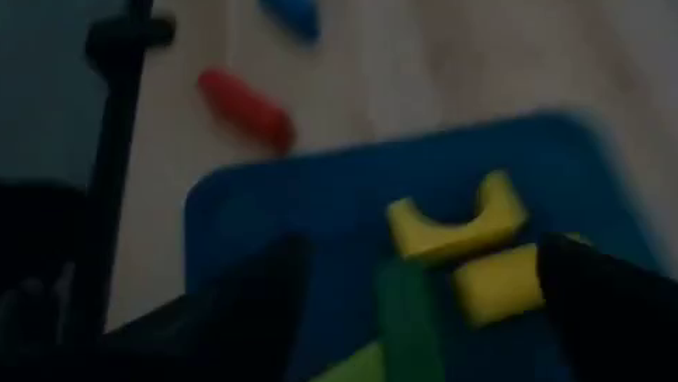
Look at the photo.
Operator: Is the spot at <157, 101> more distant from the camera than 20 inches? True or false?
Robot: False.
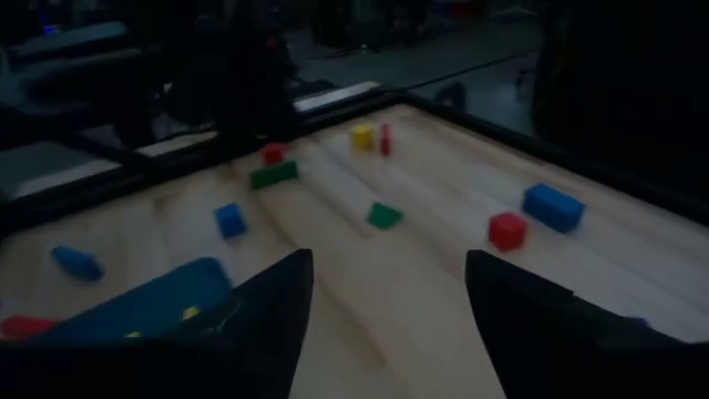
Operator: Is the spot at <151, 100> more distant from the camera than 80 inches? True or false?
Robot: False.
